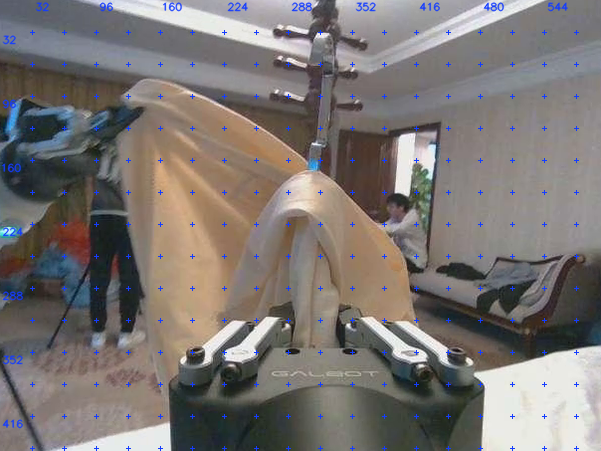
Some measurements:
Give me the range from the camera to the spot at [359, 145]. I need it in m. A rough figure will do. roughly 5.2 metres
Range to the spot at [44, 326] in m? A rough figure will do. roughly 2.8 metres
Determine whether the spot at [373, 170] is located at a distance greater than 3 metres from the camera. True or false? true
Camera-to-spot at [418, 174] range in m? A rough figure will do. roughly 5.0 metres
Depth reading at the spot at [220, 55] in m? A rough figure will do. roughly 3.9 metres
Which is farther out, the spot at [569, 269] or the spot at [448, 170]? the spot at [448, 170]
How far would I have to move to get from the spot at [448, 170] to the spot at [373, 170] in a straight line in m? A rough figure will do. roughly 1.1 metres
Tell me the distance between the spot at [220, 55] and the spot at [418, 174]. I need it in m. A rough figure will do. roughly 2.8 metres
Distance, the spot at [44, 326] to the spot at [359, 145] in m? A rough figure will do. roughly 4.1 metres
